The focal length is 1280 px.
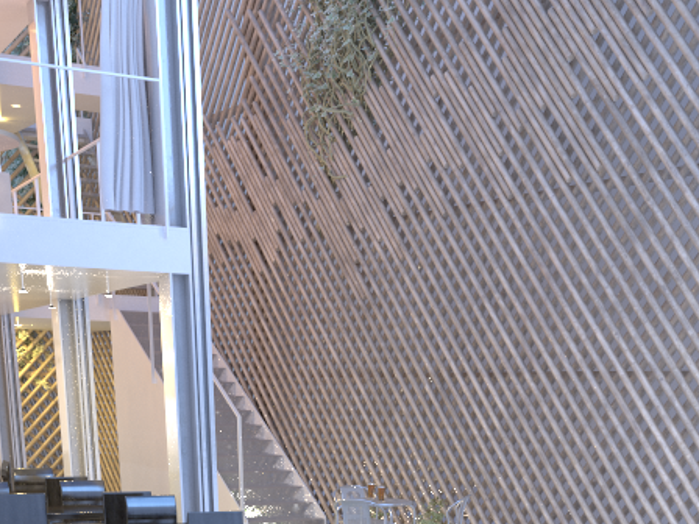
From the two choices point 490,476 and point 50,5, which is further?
point 50,5

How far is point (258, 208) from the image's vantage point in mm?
8775

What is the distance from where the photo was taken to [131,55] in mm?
5637

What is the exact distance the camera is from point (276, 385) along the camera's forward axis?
8.53m

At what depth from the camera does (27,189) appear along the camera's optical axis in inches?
446

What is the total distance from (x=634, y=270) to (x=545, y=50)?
1.12 metres

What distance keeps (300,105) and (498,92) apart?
1.89 meters

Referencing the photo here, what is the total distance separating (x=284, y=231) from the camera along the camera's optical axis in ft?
27.8

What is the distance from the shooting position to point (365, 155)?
7728 millimetres

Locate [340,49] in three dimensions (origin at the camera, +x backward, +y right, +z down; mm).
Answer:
(-7950, -27, -1023)

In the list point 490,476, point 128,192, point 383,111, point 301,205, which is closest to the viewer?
point 128,192

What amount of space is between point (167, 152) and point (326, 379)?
2633mm

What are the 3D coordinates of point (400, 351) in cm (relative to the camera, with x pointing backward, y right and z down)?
(-738, 26, 45)

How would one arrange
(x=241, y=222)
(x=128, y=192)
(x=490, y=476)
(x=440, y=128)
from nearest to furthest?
(x=128, y=192) → (x=490, y=476) → (x=440, y=128) → (x=241, y=222)

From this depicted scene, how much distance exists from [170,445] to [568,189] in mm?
2117

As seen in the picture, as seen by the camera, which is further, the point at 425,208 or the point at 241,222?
the point at 241,222

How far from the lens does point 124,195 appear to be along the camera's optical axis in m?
5.58

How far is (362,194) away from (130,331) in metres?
2.15

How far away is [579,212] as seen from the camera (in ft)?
20.3

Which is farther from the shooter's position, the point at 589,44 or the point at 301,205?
the point at 301,205

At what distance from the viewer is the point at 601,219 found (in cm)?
606

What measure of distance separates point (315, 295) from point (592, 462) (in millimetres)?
2611

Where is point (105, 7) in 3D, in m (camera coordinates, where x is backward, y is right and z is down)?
(-5.63, -0.88, -0.83)
